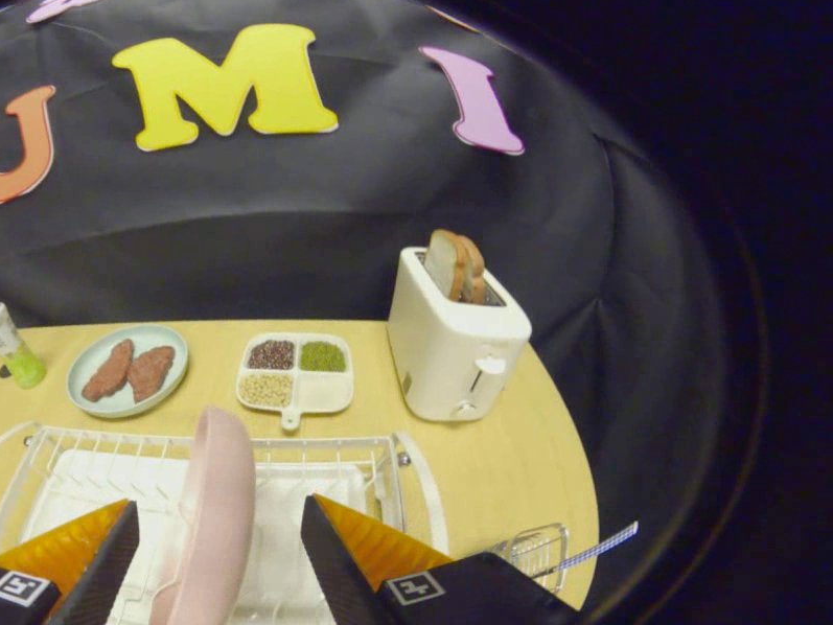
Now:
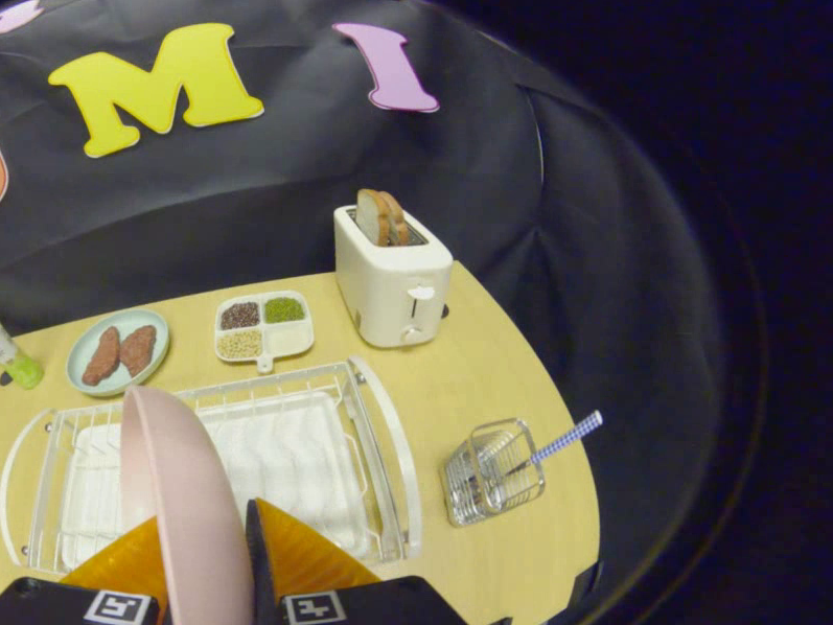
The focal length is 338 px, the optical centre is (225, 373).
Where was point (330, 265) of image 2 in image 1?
[383, 314]
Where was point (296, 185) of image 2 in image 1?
[358, 215]
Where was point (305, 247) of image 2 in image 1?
[357, 287]
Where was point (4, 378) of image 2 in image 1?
[3, 371]
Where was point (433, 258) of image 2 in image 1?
[509, 325]
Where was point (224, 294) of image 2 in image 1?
[258, 326]
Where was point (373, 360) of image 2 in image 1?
[416, 433]
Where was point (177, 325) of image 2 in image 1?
[198, 352]
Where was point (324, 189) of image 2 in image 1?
[389, 225]
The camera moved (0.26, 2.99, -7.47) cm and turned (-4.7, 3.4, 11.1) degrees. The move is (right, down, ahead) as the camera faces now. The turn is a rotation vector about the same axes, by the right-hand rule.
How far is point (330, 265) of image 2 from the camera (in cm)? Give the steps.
Same point in image 1: (383, 314)
Lens distortion: too large to triangulate
Depth ≈ 68.2 cm
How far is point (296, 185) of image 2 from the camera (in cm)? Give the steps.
Same point in image 1: (358, 215)
Lens distortion: too large to triangulate
Depth ≈ 53.2 cm
